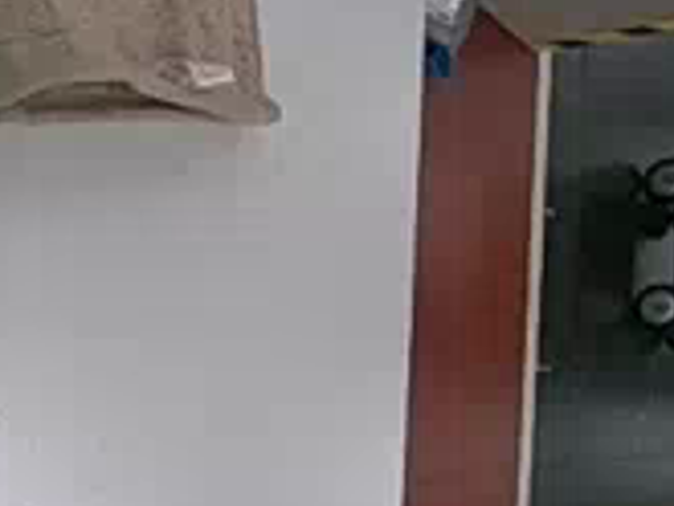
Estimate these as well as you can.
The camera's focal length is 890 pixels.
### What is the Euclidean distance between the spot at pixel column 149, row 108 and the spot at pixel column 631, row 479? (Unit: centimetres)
400.8 cm

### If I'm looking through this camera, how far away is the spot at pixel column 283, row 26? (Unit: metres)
0.413 m

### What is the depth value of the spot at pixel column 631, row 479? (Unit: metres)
3.978 m

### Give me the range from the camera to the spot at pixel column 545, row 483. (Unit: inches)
122.2 in

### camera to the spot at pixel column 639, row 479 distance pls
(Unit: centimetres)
409.7 cm

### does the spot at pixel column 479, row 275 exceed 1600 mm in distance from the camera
Yes

